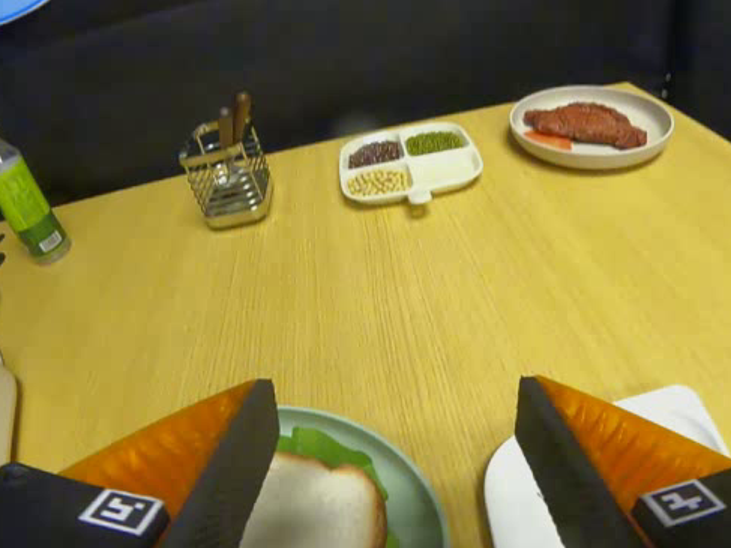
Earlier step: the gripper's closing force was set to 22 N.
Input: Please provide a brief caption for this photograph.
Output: Gripper above a table with food
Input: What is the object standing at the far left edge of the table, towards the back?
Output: It is a bottle with a green label.
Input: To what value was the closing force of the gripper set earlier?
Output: 22 N
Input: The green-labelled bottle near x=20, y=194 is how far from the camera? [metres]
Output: ~0.495m.
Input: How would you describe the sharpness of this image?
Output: The image is somewhat soft, with little fine detail visible.
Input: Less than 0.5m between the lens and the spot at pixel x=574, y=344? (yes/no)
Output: Yes.
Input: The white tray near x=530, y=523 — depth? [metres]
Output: ~0.220m.
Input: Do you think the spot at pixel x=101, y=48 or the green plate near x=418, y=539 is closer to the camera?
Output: The green plate near x=418, y=539.
